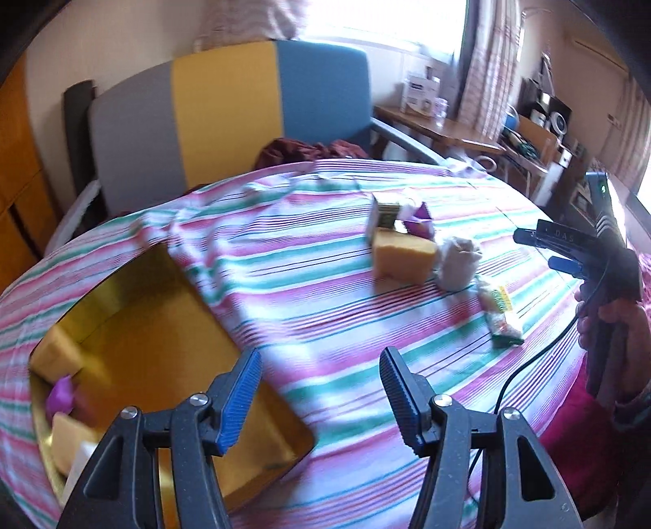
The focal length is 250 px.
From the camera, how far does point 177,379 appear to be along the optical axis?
0.208m

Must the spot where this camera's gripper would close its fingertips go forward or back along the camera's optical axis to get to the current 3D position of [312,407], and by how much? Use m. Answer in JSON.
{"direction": "forward", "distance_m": 0.066}

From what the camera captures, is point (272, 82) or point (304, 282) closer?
point (304, 282)

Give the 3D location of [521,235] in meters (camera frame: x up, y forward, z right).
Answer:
(0.055, 0.210, 0.226)

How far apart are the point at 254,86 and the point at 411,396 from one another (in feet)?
3.132

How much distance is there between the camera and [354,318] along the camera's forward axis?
26.6 cm

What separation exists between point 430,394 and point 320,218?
0.337 meters

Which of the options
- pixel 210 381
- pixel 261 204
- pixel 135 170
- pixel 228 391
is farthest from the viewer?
pixel 135 170

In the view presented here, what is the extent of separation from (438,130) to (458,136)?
99 millimetres

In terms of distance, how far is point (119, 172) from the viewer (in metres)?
0.641

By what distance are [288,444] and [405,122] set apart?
3.897 ft

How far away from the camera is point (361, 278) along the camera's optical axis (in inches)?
12.01

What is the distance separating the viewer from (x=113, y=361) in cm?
20.8

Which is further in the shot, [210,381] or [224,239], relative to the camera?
[224,239]

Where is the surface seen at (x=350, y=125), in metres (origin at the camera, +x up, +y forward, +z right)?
(0.625, 0.840, 0.121)

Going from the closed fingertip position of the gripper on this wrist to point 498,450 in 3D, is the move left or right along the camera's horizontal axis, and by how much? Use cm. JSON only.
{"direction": "right", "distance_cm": 5.5}

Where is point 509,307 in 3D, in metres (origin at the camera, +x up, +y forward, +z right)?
(-0.030, 0.250, 0.240)

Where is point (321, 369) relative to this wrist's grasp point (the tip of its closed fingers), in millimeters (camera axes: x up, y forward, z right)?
(-45, 94, 1)

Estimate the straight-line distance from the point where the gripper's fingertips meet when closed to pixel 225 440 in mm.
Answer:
73

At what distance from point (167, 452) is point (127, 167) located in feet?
3.120

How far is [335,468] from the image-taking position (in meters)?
0.164

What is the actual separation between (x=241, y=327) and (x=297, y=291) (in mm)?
78

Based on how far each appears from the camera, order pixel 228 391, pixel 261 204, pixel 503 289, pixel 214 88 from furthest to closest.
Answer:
pixel 214 88 → pixel 261 204 → pixel 503 289 → pixel 228 391

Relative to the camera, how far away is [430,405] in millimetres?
72

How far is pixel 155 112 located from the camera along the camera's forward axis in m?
0.572

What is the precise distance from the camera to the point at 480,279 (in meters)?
0.291

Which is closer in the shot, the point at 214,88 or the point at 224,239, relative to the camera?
the point at 224,239
